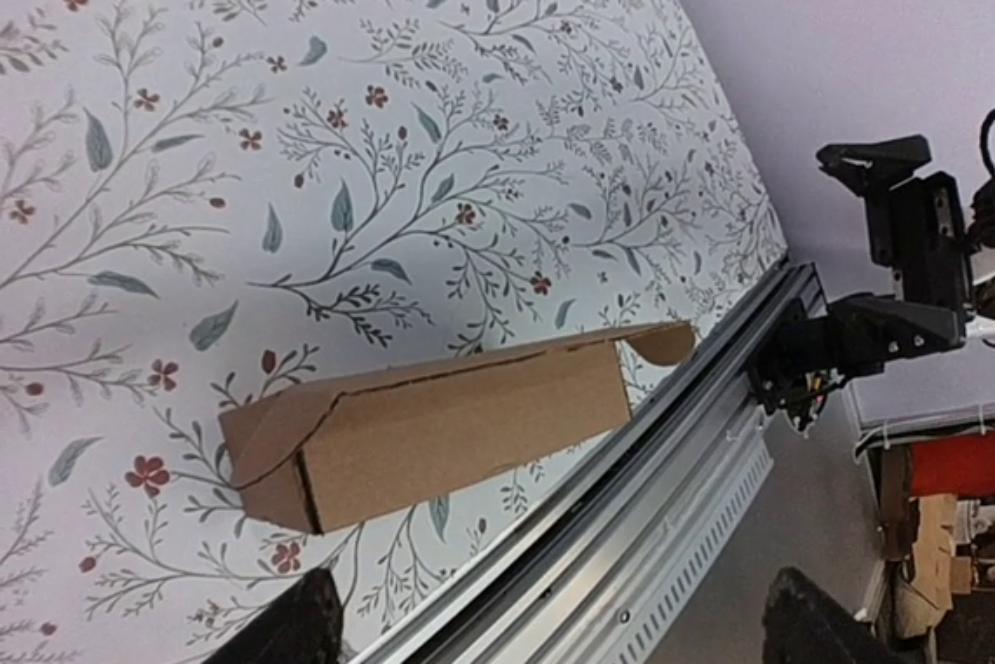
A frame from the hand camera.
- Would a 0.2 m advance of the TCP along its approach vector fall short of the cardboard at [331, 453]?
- no
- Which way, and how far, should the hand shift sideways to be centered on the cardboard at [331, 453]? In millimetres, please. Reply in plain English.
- With respect to the gripper tips, the lateral displacement of the cardboard at [331, 453] is 77 mm left.
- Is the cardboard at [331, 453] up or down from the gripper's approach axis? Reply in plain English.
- For pointing at the cardboard at [331, 453], the required vertical shift in the gripper's frame is down.
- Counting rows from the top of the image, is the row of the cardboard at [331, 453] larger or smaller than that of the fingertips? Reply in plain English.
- The row number is smaller for the cardboard at [331, 453].
